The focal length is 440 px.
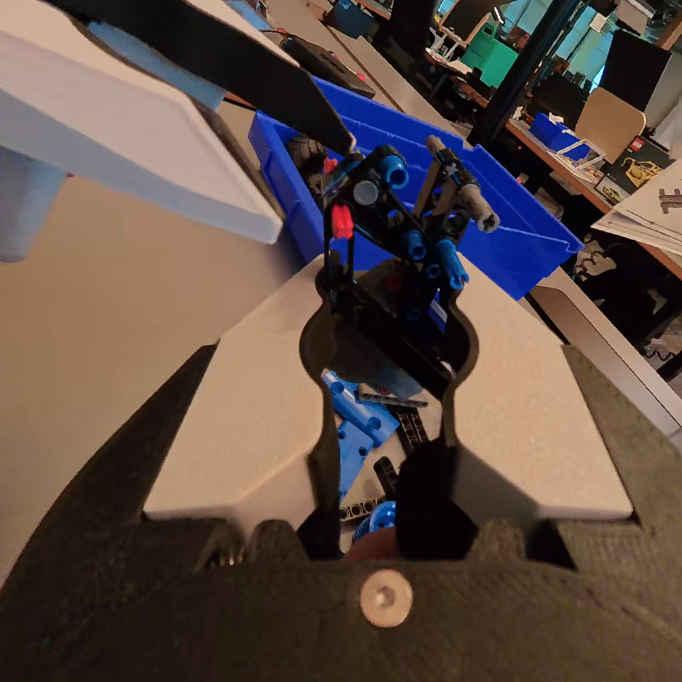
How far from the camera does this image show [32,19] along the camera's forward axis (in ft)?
0.231

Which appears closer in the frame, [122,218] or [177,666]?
[177,666]

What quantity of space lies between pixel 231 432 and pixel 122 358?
0.637 feet

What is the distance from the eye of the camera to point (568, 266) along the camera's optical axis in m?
2.099

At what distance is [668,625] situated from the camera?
0.050m

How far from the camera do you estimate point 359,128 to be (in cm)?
45.1

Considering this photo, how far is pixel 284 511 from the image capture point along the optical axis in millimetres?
73

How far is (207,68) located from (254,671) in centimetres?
12.6

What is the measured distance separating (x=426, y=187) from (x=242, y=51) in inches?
2.31

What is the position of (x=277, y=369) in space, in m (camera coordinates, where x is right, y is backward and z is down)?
(-0.011, -0.089, 0.005)

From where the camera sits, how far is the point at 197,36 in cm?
10.8

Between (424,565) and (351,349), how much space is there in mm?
77

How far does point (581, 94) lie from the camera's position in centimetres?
253.6

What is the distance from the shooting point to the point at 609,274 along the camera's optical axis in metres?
1.960

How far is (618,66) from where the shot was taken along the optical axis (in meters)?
1.593

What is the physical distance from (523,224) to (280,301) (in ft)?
1.490

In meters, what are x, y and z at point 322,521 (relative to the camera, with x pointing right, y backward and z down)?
(-0.006, -0.226, 0.086)

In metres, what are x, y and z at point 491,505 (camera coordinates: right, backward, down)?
(0.025, -0.070, 0.025)

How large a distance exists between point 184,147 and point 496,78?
3304mm

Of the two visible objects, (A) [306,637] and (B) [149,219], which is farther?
(B) [149,219]
